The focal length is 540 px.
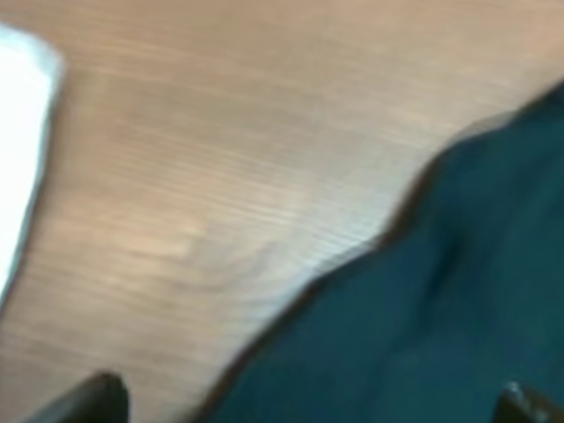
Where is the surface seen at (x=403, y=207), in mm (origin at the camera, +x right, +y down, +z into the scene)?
(66, -2, 289)

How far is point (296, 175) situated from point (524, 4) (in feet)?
0.60

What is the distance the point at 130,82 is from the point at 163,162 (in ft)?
0.17

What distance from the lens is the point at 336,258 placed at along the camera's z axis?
28.1 centimetres

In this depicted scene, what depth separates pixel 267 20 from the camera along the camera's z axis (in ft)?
1.04

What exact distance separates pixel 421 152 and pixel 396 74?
0.05 m

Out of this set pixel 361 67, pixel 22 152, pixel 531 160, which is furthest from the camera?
pixel 361 67

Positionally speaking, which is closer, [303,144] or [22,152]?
[22,152]

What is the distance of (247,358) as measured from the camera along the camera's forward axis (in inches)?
10.55

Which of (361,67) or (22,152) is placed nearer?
(22,152)

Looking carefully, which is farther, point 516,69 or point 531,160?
point 516,69

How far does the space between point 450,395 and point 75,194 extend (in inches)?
8.54

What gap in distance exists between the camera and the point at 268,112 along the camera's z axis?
30.2 centimetres

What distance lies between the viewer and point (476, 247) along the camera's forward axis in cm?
27.8

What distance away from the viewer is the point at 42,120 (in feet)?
0.87

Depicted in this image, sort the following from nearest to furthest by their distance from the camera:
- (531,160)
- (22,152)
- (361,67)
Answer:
(22,152), (531,160), (361,67)

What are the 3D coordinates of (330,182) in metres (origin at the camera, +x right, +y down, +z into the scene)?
(0.026, -0.016, 0.292)

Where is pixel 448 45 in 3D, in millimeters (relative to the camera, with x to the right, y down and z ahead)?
(99, -98, 315)

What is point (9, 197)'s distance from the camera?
0.25 m

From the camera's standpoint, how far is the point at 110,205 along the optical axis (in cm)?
28.7

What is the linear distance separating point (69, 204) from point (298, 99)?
0.14 m

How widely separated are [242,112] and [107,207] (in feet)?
0.29

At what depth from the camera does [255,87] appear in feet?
1.00
